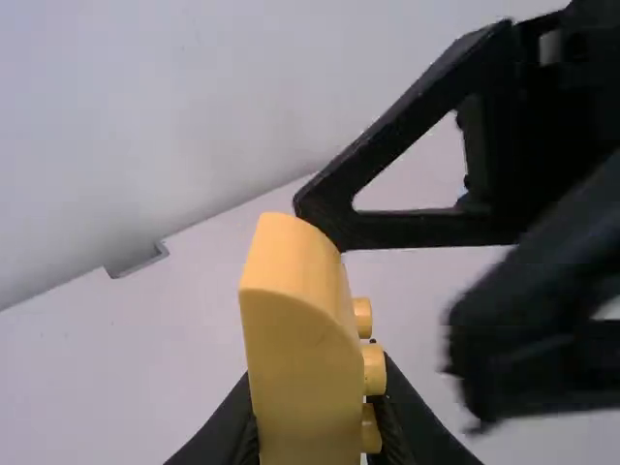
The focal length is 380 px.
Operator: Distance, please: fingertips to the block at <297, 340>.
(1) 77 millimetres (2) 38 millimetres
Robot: 2
